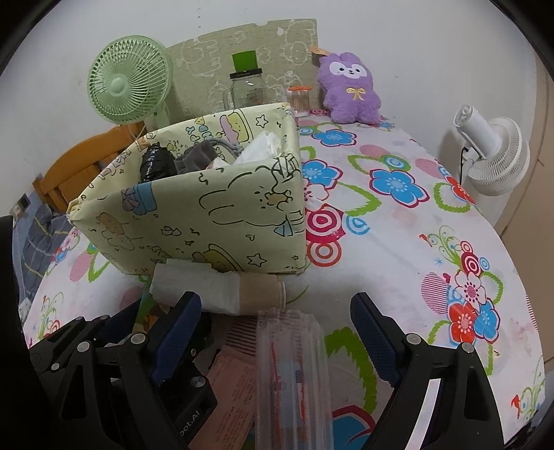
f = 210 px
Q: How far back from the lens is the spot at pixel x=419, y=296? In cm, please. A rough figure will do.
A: approximately 13 cm
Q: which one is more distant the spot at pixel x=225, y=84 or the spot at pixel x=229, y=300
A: the spot at pixel x=225, y=84
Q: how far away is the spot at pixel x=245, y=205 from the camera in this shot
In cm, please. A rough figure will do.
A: approximately 11 cm
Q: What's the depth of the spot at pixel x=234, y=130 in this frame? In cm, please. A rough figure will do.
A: approximately 22 cm
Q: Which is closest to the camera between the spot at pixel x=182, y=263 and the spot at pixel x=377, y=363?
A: the spot at pixel x=377, y=363
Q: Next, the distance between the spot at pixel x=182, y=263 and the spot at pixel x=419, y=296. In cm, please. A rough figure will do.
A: approximately 18 cm
